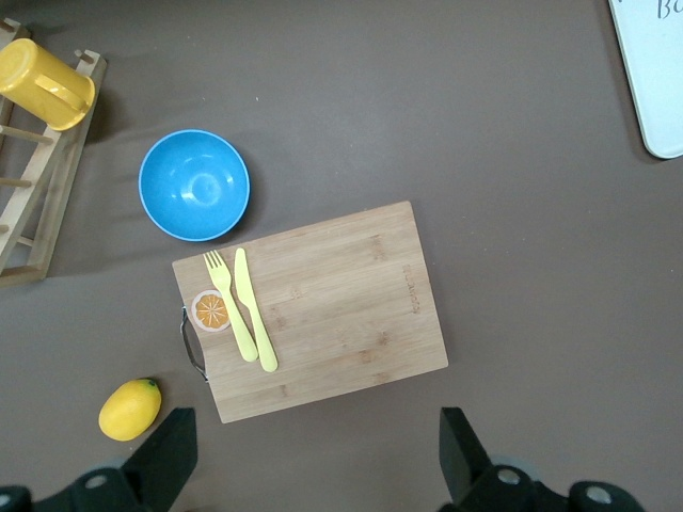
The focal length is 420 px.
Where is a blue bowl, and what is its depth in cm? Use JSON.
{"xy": [193, 184], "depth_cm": 54.2}
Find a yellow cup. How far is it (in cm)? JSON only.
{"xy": [36, 80], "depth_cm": 42.8}
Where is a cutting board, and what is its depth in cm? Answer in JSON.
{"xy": [343, 288], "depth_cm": 56.1}
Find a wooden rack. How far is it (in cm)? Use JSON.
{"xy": [48, 175], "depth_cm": 50.1}
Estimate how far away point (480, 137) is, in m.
0.556
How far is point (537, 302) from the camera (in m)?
0.580
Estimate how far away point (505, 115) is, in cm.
55.4
